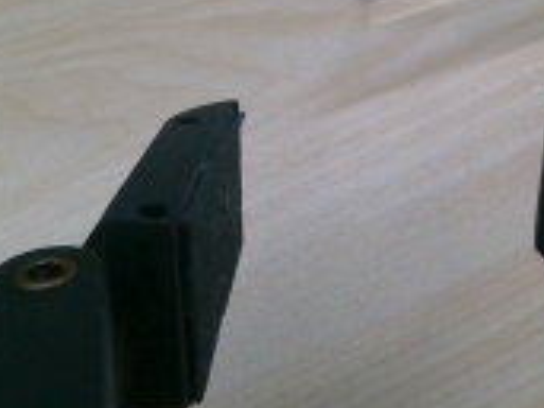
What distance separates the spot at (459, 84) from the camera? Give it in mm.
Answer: about 185 mm
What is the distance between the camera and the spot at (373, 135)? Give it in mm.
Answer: about 176 mm
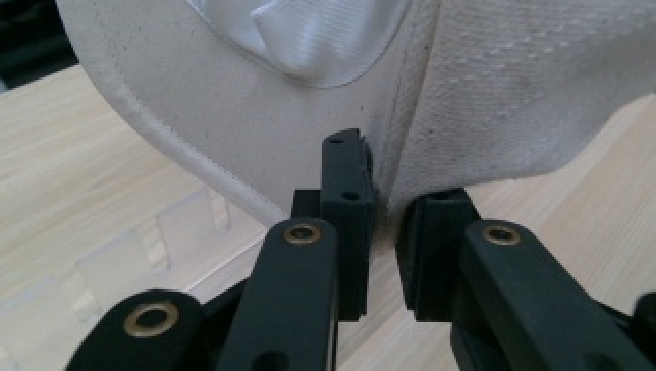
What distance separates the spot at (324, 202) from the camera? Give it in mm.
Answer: about 82 mm
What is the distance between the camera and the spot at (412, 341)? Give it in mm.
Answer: about 245 mm
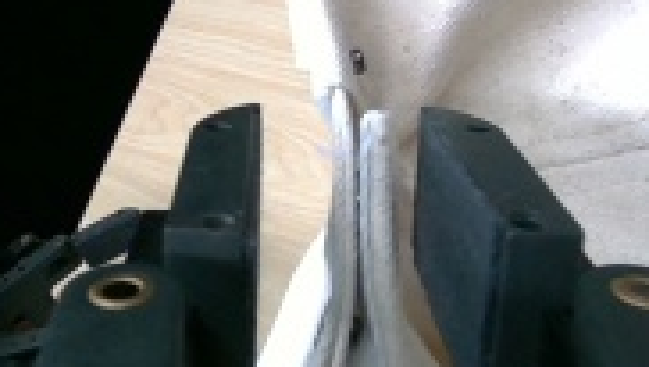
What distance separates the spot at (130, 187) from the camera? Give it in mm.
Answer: about 571 mm
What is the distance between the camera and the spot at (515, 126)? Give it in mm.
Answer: about 130 mm
